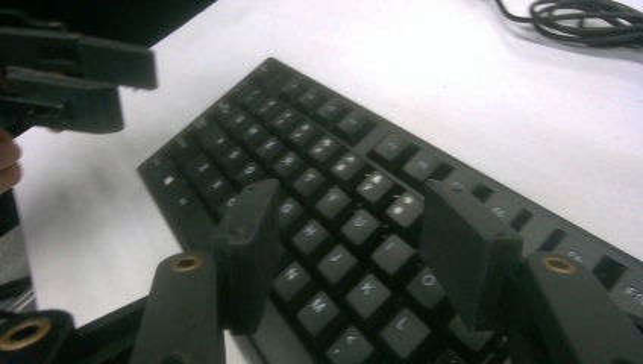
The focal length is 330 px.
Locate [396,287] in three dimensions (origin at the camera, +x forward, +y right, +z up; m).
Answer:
(0.129, 0.030, -0.041)

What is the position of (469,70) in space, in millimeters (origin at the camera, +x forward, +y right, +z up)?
(209, 94, 71)

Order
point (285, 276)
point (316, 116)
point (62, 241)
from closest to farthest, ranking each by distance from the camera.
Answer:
point (285, 276) → point (316, 116) → point (62, 241)

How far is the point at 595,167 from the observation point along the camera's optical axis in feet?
0.497

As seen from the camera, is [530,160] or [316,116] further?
[316,116]

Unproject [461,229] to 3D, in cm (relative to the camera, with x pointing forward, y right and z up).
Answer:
(7.9, 3.4, -1.1)

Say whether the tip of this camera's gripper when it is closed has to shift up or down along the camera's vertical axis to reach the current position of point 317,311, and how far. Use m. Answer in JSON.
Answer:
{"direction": "down", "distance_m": 0.045}

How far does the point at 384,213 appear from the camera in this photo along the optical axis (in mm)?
148

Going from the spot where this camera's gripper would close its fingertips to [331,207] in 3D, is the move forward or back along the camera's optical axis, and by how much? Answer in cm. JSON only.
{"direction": "forward", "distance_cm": 4.3}

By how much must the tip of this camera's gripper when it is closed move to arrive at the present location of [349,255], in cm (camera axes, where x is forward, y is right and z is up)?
(2.8, 0.3, -2.5)

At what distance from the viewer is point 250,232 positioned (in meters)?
0.071

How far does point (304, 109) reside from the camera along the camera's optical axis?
20.2cm

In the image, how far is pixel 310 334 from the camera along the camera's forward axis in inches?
5.05

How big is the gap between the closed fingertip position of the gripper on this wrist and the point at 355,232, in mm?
37

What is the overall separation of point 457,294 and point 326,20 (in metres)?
0.272

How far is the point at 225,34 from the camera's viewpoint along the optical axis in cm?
33.1

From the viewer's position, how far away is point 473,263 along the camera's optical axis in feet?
0.241

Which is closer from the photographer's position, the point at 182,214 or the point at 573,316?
the point at 573,316

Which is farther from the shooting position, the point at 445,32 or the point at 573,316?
the point at 445,32

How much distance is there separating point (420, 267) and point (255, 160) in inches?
4.37

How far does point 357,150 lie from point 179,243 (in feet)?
0.357

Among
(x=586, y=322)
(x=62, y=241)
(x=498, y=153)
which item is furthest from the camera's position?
(x=62, y=241)

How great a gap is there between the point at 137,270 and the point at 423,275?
0.166 meters

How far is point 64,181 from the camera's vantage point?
0.883 feet

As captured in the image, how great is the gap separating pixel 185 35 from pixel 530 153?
0.346 m

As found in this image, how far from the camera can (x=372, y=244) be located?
0.140 meters

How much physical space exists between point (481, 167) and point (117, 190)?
24.5cm
